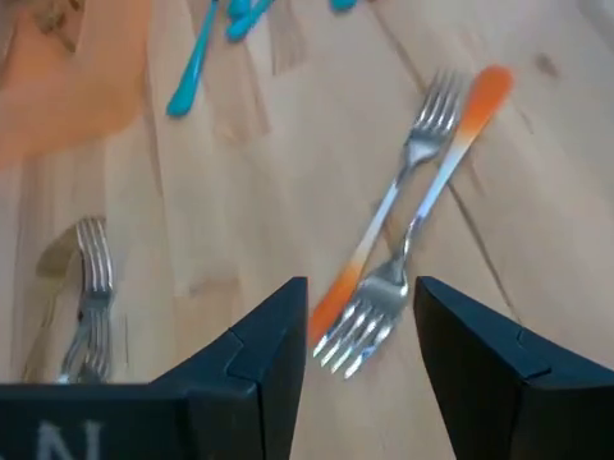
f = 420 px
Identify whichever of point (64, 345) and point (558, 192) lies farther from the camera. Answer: point (64, 345)
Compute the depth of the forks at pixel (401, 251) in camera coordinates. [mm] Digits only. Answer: 221
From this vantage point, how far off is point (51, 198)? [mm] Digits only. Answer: 329
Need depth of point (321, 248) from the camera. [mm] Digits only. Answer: 238
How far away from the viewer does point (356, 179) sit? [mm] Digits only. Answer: 248
